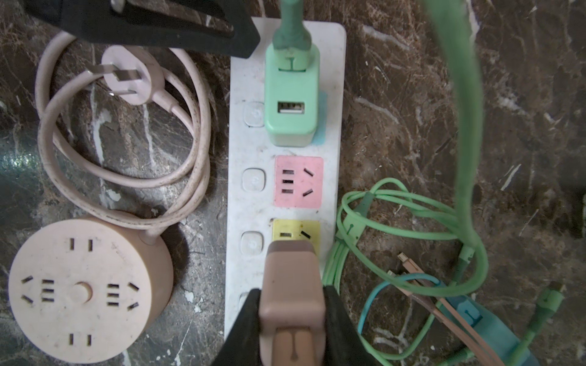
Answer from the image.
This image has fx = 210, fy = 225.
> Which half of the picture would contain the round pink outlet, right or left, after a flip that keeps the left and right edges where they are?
Left
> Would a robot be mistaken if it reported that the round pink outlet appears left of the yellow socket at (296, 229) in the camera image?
No
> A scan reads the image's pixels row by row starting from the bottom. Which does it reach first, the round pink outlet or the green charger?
The round pink outlet
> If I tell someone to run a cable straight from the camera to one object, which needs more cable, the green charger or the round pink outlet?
The round pink outlet
